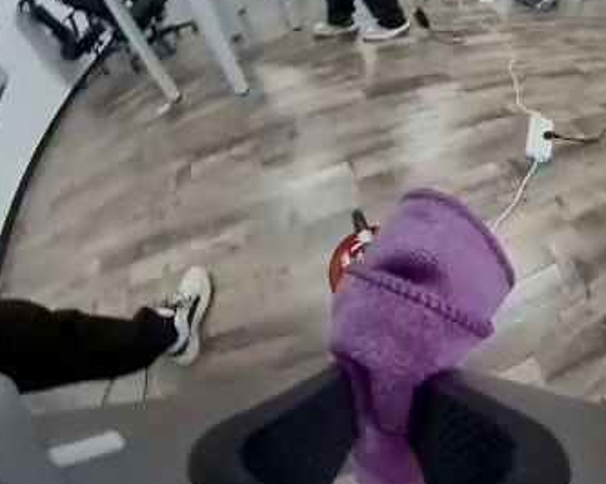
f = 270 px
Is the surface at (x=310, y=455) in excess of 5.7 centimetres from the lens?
yes
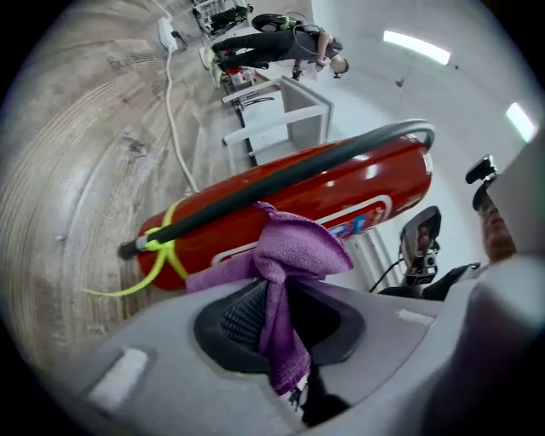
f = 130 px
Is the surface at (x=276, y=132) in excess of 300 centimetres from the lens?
no
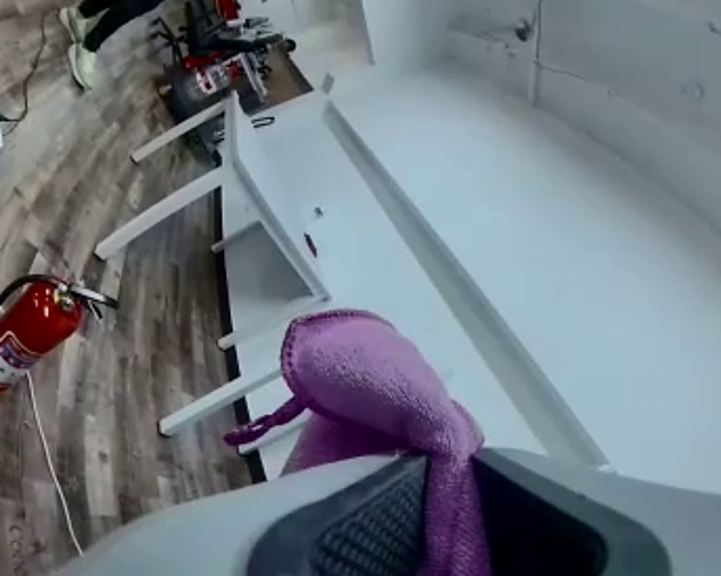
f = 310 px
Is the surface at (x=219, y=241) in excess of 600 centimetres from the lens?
no
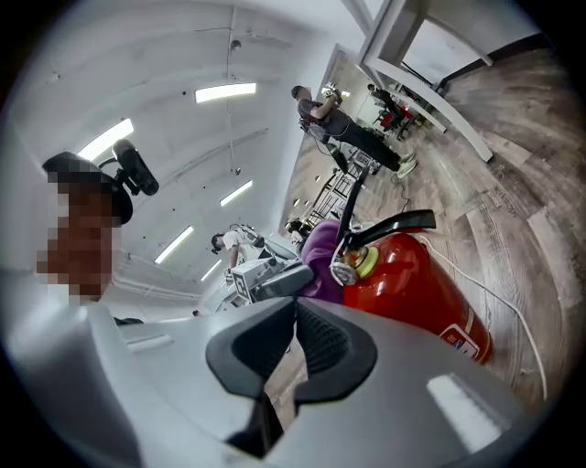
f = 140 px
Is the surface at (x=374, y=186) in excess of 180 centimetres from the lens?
yes
